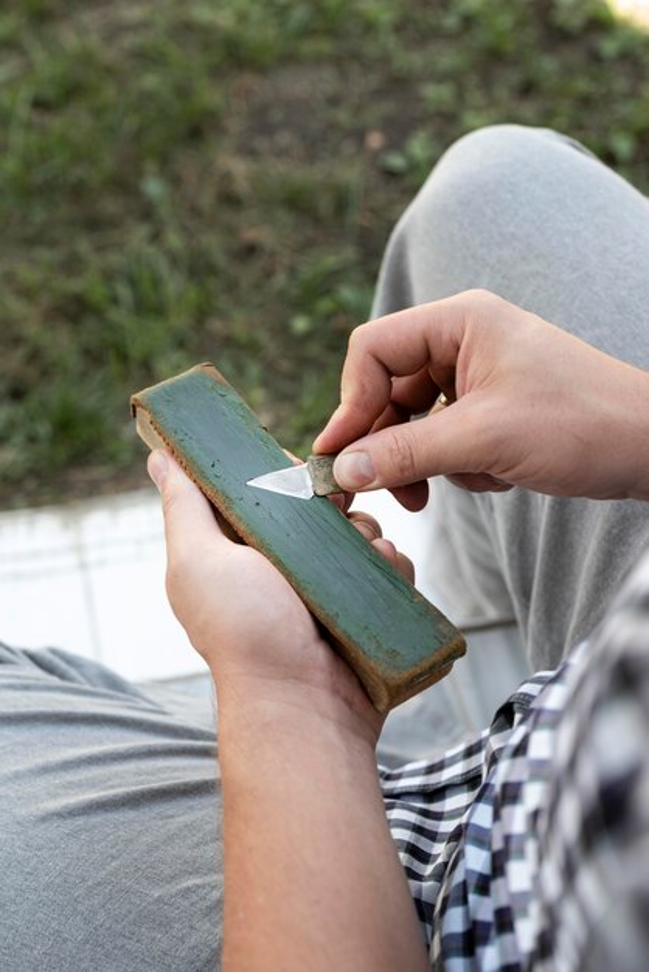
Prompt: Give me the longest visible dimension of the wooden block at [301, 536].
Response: ~15.5 centimetres

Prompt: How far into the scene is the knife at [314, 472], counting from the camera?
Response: ~61.9 centimetres

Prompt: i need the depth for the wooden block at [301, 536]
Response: ~59.1 centimetres

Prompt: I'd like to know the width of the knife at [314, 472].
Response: ~1.6 centimetres

